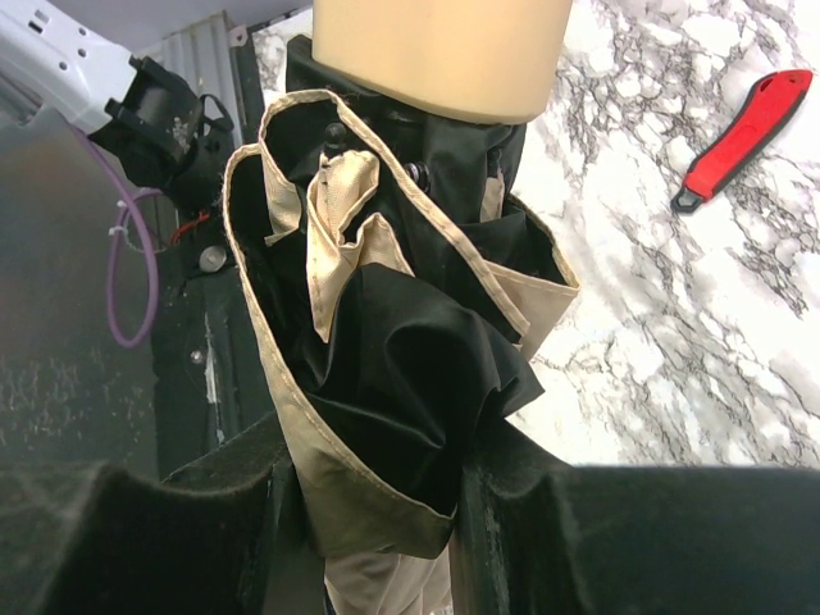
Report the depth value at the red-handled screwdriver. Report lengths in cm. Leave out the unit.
41.0
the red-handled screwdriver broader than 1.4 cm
yes
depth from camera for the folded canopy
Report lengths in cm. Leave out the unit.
8.3
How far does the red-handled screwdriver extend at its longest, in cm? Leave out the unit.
15.8
